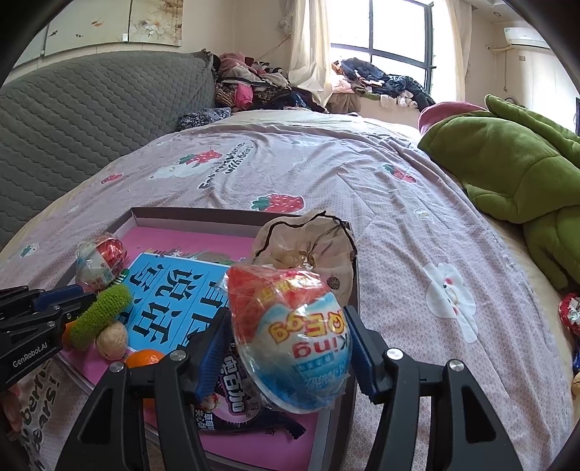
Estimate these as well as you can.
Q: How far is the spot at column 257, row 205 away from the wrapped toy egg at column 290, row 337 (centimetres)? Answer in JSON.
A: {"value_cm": 25.7}
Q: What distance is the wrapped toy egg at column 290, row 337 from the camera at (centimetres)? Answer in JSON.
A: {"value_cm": 7.9}
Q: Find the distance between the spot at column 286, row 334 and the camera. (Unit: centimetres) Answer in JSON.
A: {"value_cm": 7.9}
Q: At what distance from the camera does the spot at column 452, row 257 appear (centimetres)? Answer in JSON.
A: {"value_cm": 22.2}
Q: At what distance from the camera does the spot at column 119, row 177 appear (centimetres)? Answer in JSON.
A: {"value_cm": 43.1}
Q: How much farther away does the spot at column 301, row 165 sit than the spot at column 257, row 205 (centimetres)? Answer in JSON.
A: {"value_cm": 10.4}
